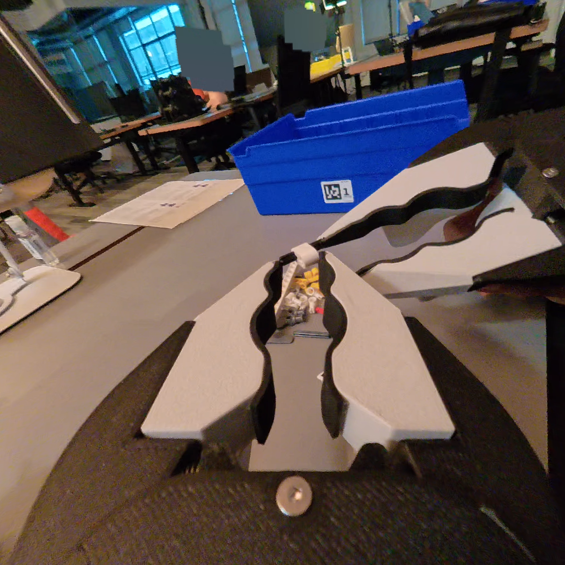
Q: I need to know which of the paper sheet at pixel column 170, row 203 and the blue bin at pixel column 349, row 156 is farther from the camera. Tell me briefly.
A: the paper sheet
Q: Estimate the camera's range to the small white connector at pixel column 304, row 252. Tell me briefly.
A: Roughly 0.149 m from the viewpoint.
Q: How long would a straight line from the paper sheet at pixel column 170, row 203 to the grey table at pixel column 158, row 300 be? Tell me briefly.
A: Around 0.367 m, point to point.
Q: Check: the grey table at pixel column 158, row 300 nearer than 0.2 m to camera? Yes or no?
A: no
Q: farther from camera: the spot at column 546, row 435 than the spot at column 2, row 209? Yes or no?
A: no
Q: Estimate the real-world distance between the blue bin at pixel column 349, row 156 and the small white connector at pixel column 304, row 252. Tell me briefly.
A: They're about 0.253 m apart.
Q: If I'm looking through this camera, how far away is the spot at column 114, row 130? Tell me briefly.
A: It's roughly 4.005 m from the lens.
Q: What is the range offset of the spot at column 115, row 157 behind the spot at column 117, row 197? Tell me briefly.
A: The spot at column 115, row 157 is farther by 0.741 m.
